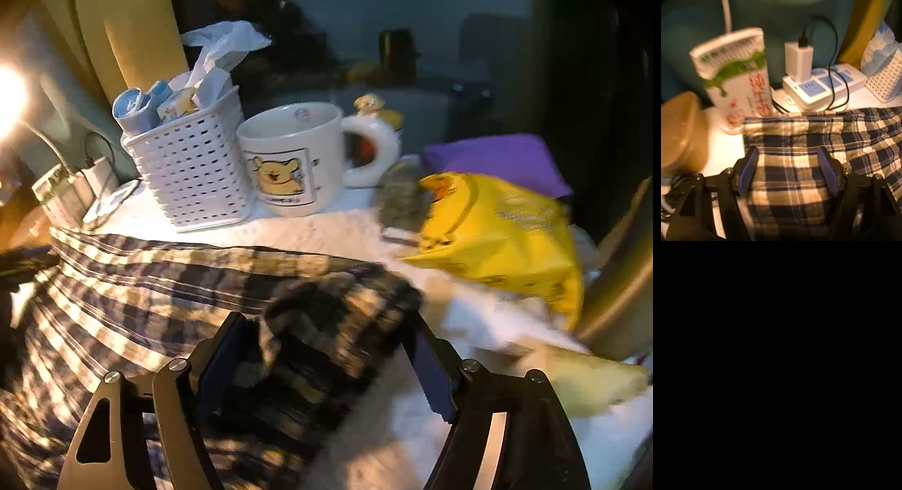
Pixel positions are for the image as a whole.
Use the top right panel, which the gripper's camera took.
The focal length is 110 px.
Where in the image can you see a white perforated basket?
(888, 78)

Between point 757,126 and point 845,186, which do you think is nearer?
point 845,186

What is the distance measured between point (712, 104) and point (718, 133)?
0.068 metres

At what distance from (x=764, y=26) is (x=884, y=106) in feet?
0.897

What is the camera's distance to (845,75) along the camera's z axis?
191 mm

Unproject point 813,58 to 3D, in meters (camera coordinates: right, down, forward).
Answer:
(0.054, -0.107, 0.170)

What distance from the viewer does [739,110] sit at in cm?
12.5

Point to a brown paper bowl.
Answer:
(671, 133)

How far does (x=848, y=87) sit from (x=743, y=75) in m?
0.175

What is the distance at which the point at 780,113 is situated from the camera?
0.159 metres

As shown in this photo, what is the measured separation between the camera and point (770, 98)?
0.131 m

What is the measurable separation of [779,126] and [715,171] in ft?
0.336

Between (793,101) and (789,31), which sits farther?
(793,101)

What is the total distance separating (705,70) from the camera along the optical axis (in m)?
0.074

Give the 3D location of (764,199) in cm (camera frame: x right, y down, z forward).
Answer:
(-1.7, 7.4, 8.8)

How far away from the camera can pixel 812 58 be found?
17.1cm

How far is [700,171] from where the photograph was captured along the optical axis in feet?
0.377

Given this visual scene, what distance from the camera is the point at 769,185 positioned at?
0.313 ft

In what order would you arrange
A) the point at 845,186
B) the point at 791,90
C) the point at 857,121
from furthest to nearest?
the point at 791,90 > the point at 857,121 > the point at 845,186
